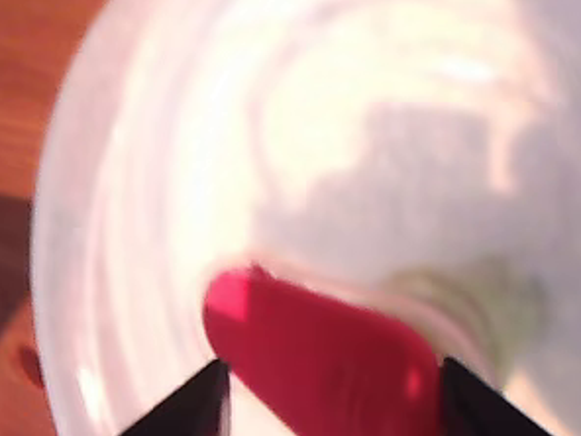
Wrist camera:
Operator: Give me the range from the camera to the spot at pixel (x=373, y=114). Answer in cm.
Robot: ~20.0 cm
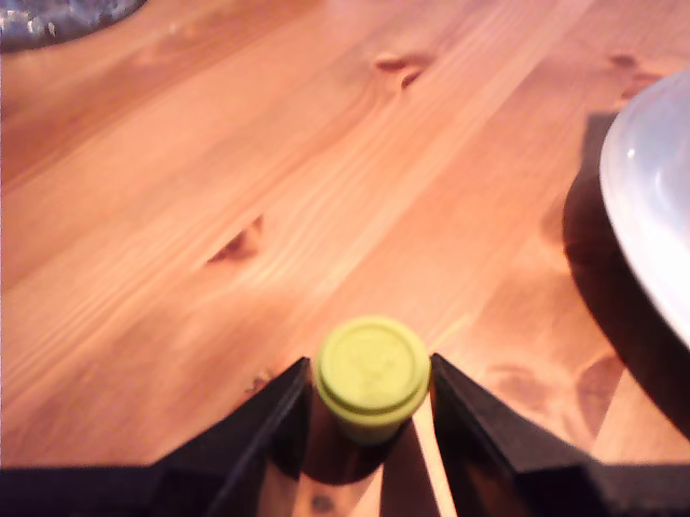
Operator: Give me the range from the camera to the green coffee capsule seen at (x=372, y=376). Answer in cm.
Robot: ~12.5 cm
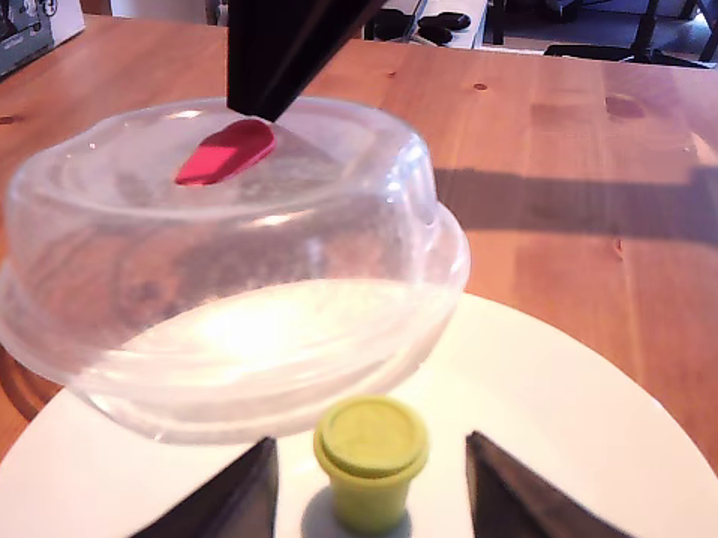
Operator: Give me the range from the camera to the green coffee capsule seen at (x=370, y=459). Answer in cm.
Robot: ~17.2 cm
